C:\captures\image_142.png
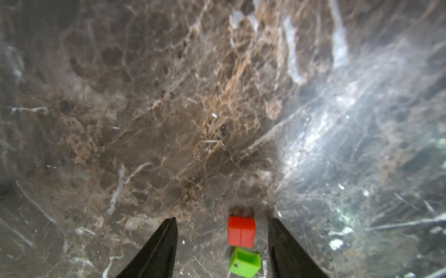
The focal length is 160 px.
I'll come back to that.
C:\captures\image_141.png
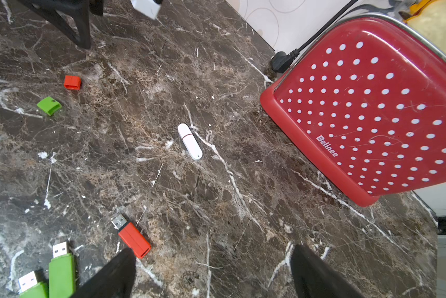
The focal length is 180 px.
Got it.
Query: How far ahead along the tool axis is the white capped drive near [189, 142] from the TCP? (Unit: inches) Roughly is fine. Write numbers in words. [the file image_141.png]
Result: seven inches
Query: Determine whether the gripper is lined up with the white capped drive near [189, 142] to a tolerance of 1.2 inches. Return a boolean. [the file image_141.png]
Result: false
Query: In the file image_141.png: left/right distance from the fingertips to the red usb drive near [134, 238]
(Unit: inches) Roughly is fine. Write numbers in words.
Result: left four inches
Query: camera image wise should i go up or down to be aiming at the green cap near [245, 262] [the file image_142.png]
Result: down
